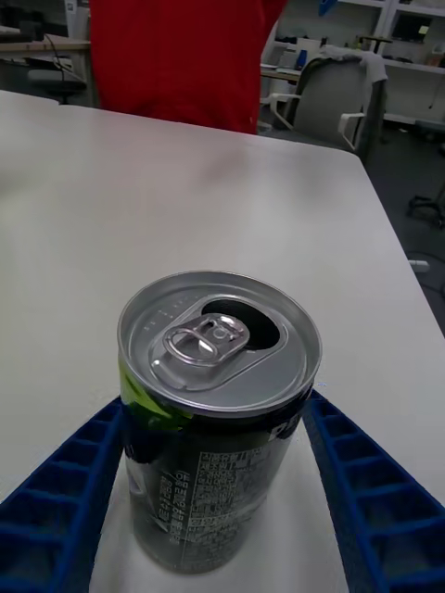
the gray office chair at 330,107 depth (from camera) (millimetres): 2243
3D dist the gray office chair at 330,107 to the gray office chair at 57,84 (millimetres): 2090
